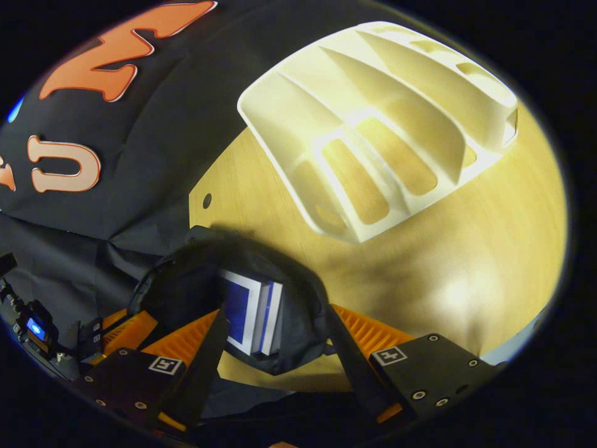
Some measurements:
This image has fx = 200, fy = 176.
the bookshelf at pixel (384,124) z-depth ... 27 centimeters
the spot at (331,321) camera range ... 13 centimeters
farther from lens, the spot at (368,145) or the spot at (138,132) ... The spot at (138,132)
camera depth of the spot at (263,81) ... 21 centimeters
viewer distance to the spot at (233,129) ... 52 centimeters
estimated depth of the spot at (110,177) ... 40 centimeters
